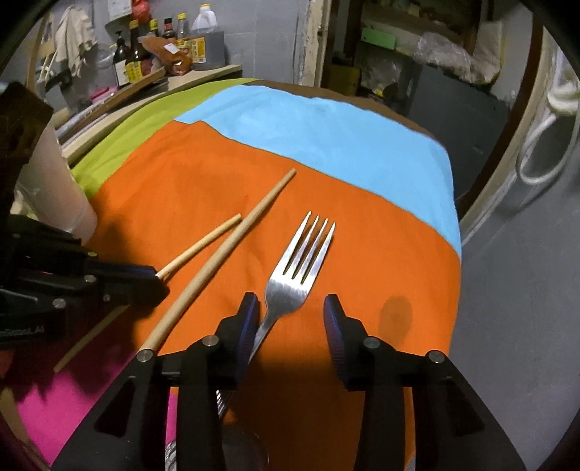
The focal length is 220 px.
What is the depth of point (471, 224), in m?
0.628
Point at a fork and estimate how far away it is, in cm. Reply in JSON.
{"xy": [290, 282], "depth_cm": 13.0}
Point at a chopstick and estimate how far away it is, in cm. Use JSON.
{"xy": [176, 263], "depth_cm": 12.8}
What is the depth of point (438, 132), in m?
0.739
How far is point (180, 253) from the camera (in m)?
0.136
